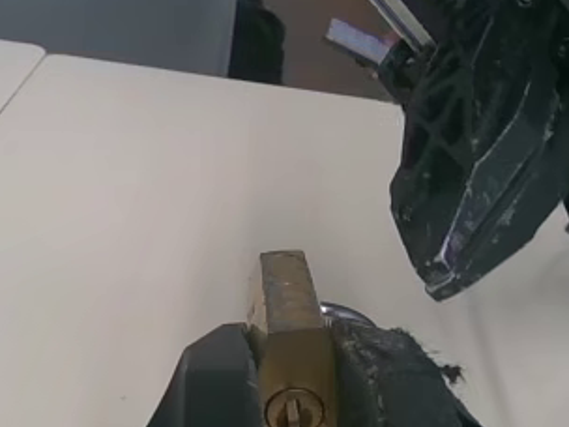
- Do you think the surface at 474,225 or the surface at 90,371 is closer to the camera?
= surface at 474,225
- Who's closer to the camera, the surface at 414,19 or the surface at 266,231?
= surface at 414,19
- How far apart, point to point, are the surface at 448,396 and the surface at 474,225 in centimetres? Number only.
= 7.0
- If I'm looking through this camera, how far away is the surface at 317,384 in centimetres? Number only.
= 9.5
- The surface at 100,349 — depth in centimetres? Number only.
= 33.4
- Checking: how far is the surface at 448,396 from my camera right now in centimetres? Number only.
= 7.7
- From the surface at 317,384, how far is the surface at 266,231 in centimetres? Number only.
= 33.9
